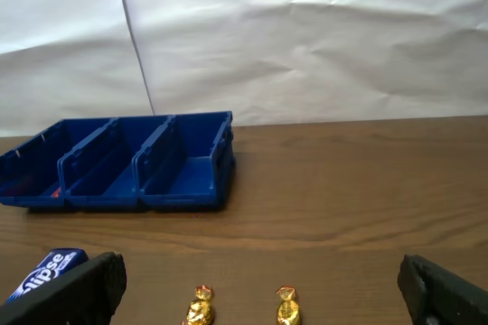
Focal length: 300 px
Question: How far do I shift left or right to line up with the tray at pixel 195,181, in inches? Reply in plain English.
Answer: To line the gripper up with the tray at pixel 195,181, it needs to move 4.4 in left.

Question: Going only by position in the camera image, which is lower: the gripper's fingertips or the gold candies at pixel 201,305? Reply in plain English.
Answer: In the camera image, the gold candies at pixel 201,305 appears lower than the gripper's fingertips.

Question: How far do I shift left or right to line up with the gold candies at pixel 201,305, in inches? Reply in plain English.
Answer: To line the gripper up with the gold candies at pixel 201,305, it needs to move 2.3 in left.

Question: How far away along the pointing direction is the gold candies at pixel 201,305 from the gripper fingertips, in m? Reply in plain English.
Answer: The axial distance from the jaws to the gold candies at pixel 201,305 is 0.094 m.

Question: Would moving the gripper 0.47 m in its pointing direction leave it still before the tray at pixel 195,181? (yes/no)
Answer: no

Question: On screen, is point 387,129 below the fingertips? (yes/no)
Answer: No.

